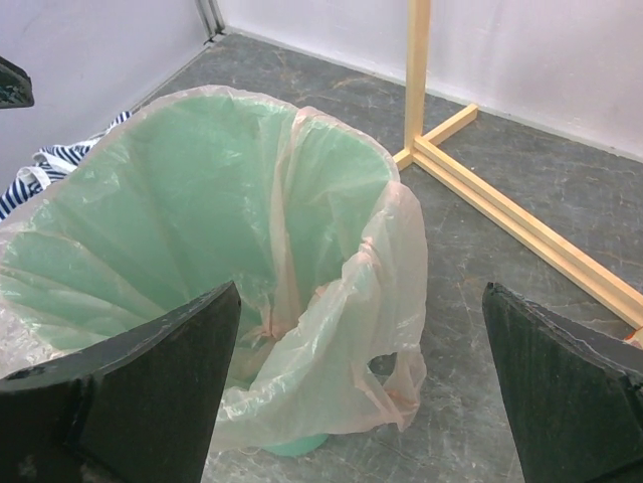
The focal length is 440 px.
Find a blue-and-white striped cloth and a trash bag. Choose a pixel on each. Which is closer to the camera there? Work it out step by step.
Blue-and-white striped cloth: pixel (57, 158), depth ~ 60.3 cm
Trash bag: pixel (232, 188), depth ~ 38.8 cm
Compare the depths: 38.8 < 60.3
Closer: trash bag
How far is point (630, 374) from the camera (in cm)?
7.0
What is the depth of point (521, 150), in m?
0.65
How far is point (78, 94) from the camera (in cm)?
72.8
